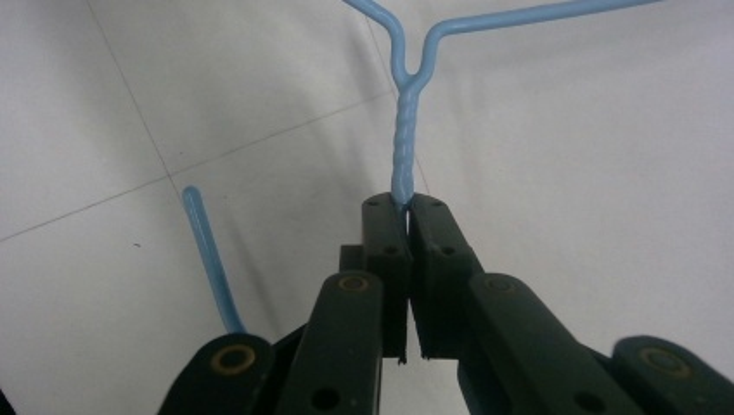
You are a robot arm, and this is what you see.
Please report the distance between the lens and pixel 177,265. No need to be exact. approximately 15 centimetres
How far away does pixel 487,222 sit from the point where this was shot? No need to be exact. approximately 15 centimetres
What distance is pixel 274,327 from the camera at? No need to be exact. approximately 16 centimetres
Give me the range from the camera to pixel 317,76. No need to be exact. approximately 14 centimetres
